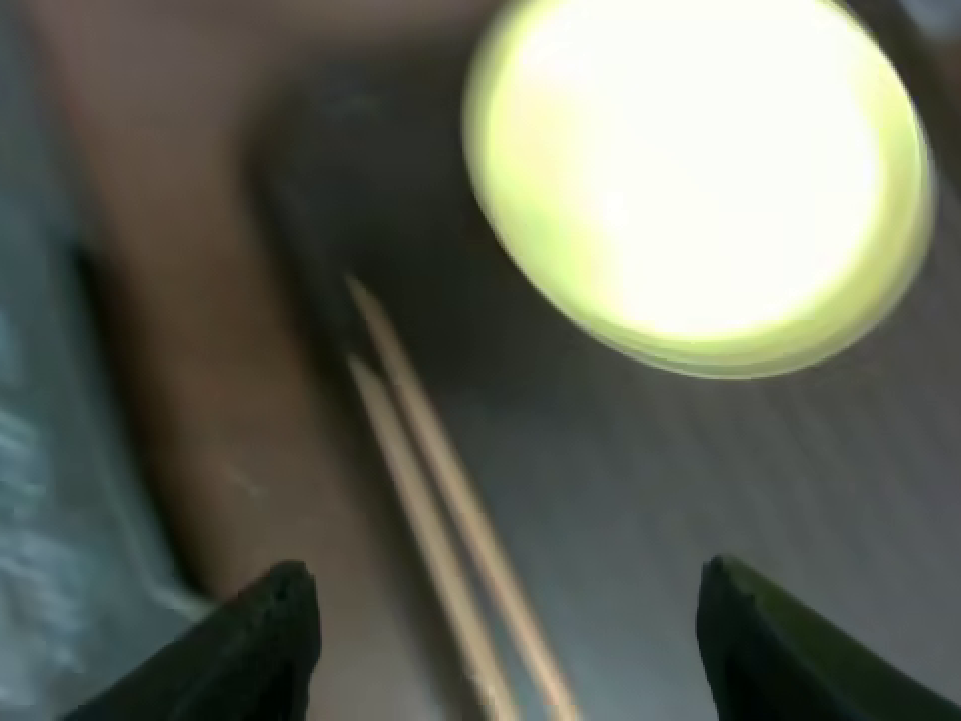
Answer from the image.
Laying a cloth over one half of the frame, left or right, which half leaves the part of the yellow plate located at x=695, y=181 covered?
right

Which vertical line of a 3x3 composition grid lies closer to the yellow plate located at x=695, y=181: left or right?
right

